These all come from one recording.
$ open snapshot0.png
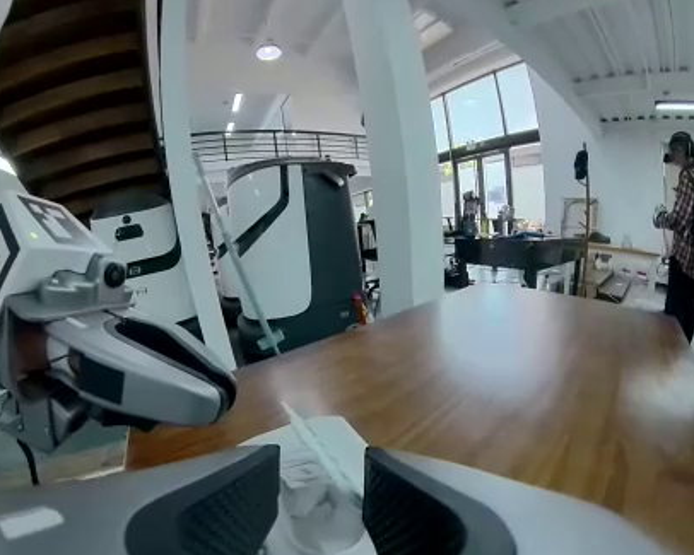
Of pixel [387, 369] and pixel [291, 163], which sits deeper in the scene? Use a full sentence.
Between pixel [291, 163] and pixel [387, 369], the one that lies farther from the camera is pixel [291, 163].

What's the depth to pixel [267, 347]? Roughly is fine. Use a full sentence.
The distance from the camera to pixel [267, 347] is 1062 mm.

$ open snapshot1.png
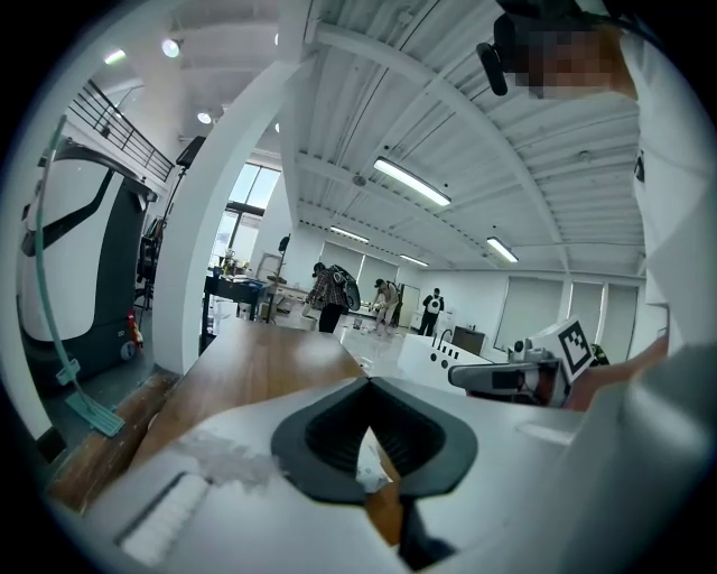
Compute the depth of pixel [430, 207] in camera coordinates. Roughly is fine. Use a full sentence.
Pixel [430, 207] has a depth from the camera of 2823 mm.

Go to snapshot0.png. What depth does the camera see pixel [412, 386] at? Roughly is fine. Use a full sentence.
Looking through the camera, pixel [412, 386] is about 313 mm away.

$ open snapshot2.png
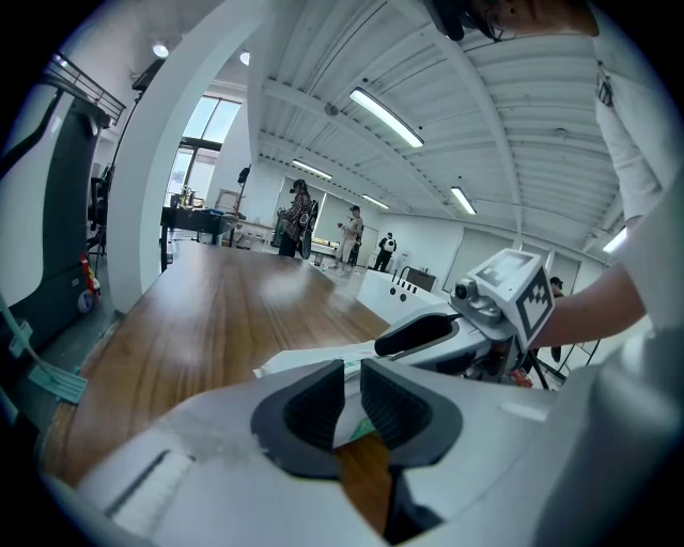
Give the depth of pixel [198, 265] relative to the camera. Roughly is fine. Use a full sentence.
The depth of pixel [198, 265] is 405 mm.

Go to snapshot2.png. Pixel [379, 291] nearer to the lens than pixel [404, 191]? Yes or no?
Yes.

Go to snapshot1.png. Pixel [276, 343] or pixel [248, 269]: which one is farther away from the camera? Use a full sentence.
Seen from the camera, of pixel [276, 343] and pixel [248, 269] the further one is pixel [248, 269].

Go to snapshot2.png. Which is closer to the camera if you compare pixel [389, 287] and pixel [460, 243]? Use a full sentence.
The nearer to the camera, of pixel [389, 287] and pixel [460, 243], is pixel [389, 287].

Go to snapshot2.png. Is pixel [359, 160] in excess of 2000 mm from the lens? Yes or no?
Yes.

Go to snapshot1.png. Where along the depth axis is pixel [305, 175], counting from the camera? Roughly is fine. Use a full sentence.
The distance between the lens and pixel [305, 175] is 2835 mm.

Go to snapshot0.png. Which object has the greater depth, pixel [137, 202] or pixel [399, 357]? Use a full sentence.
Of pixel [137, 202] and pixel [399, 357], the one farther from the camera is pixel [137, 202].

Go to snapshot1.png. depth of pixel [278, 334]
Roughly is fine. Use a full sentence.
The photo places pixel [278, 334] at a depth of 800 mm.

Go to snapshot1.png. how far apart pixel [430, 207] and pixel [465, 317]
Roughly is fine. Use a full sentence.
The vector from pixel [430, 207] to pixel [465, 317] has a length of 3279 mm.

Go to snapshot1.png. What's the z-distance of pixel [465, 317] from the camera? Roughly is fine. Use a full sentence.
Pixel [465, 317] sits 4410 mm from the camera.

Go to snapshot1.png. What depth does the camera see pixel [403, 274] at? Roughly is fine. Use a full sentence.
Seen from the camera, pixel [403, 274] lies at a depth of 5050 mm.

